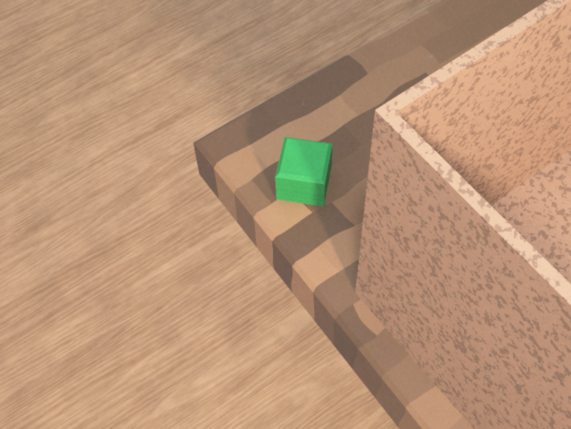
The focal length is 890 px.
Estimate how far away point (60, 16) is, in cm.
159.1
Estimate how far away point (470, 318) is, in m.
0.273
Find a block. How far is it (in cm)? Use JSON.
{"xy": [303, 171], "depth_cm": 35.9}
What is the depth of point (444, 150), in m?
0.293
